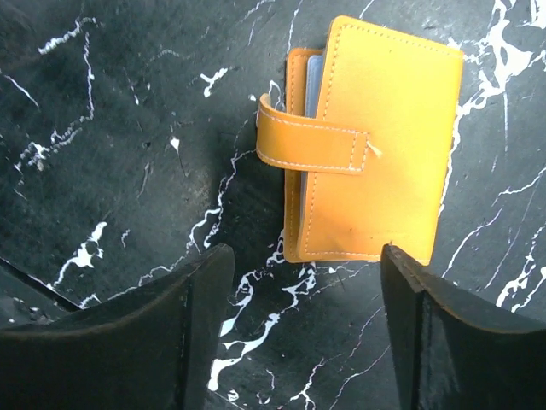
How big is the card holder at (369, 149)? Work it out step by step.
Real size ≈ 10.5 cm
Opposite edges: (334, 260), (370, 23)
Apparent size = sqrt((370 - 334)^2 + (260 - 23)^2) = 240 px
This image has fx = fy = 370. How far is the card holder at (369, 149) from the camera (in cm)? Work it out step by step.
Depth = focal length * real size / apparent size = 370 * 10.5 / 240 = 16.2 cm
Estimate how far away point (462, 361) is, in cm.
6.6
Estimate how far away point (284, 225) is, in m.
0.192
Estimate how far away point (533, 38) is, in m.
0.190
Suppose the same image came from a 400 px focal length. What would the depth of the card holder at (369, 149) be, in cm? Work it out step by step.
Depth = focal length * real size / apparent size = 400 * 10.5 / 240 = 17.5 cm
